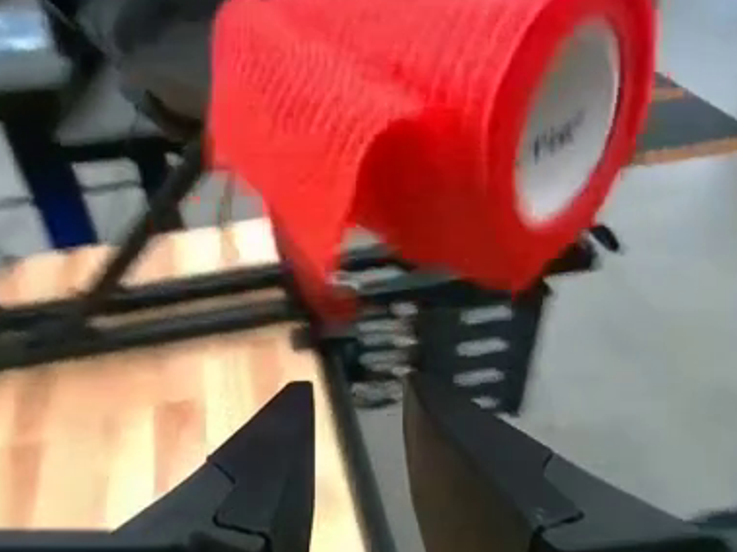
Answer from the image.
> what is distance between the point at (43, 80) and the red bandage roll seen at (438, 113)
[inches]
32.7 in
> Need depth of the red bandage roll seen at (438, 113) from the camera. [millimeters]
88 mm
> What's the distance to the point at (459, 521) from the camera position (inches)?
3.1 in
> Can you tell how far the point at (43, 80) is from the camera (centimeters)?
76.6 cm
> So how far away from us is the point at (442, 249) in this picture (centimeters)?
10.8 cm
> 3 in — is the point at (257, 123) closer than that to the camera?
no
